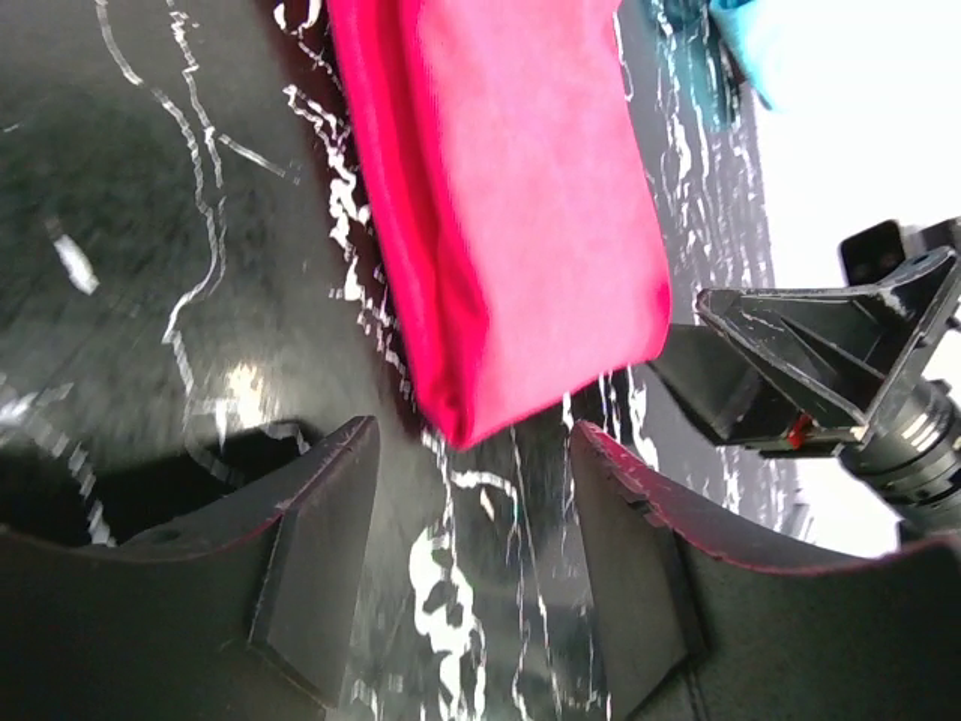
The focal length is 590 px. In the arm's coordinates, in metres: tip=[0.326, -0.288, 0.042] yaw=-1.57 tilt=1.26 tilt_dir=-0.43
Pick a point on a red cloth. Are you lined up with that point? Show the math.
Red cloth: at (515, 221)
Spot straight below the gripper: (384, 444)
Gap right in the image ≈ 0.023 m
Gap up in the image ≈ 0.068 m
Image right, in the arm's axes = (cos(yaw), sin(yaw)) = (cos(-1.57), sin(-1.57)) = (0.001, -1.000)
Image up, in the arm's axes = (-sin(yaw), cos(yaw)) = (1.000, 0.001)
Move = gap right × image right + gap up × image up = 0.023 × (0.001, -1.000) + 0.068 × (1.000, 0.001) = (0.068, -0.023) m
Target = tip + move = (0.326, -0.288) + (0.068, -0.023) = (0.394, -0.311) m
Distance to move = √(0.068² + (-0.023)²) = 0.072 m
Lined up (within 0.02 m)? 0.072 ≥ 0.02, so no
